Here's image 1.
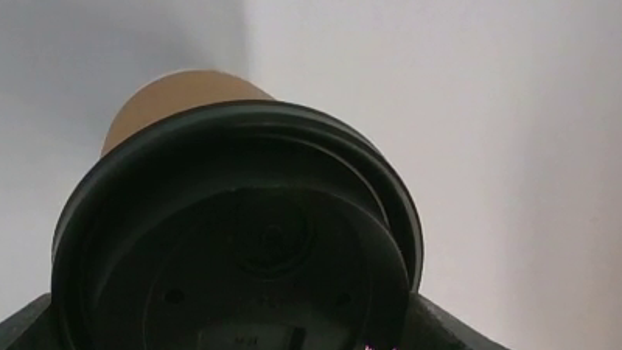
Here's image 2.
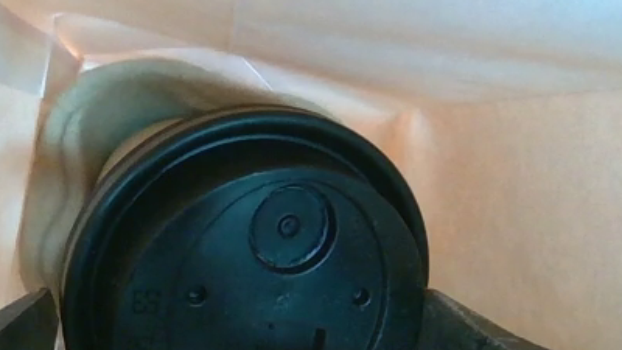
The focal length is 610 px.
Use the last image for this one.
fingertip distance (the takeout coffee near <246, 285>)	0.020 m
